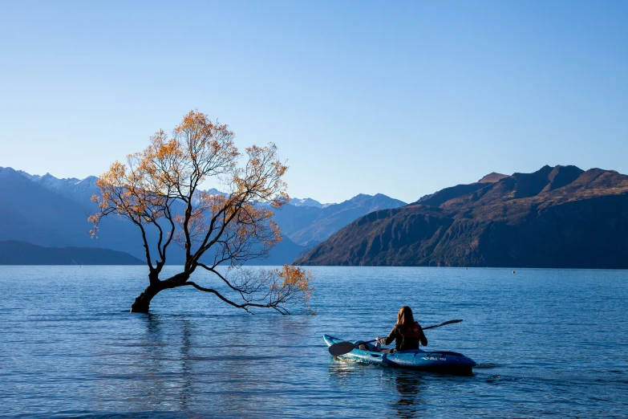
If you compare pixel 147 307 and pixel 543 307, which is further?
pixel 543 307

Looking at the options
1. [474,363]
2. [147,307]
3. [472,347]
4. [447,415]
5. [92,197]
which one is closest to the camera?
[447,415]

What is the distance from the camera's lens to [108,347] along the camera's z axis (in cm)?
3500

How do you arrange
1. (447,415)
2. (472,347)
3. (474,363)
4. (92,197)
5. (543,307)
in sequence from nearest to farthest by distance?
1. (447,415)
2. (474,363)
3. (472,347)
4. (92,197)
5. (543,307)

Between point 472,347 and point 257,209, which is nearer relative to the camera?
point 472,347

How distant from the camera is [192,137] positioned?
49312mm

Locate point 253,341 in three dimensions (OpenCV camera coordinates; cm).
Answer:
(-376, 815, 3866)

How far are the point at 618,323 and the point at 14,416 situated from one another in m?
49.2

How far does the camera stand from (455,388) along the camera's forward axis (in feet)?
80.4

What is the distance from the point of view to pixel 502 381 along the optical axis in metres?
25.6

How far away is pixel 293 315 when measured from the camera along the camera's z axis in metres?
58.3

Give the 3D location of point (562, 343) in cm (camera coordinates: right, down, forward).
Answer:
(1529, 826, 3850)

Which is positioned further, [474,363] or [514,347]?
[514,347]

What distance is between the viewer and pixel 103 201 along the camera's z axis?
160 feet

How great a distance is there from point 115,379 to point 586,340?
2971 centimetres

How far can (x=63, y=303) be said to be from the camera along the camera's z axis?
74.0m

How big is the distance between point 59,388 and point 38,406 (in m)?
3.13

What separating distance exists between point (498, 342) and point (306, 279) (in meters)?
17.9

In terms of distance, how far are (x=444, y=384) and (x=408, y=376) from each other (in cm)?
214

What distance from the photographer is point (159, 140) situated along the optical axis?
49.5m

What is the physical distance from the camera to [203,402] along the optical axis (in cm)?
2159

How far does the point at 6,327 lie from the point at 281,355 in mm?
24694

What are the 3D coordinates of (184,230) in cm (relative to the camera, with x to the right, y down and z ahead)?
(-1050, 172, 5059)
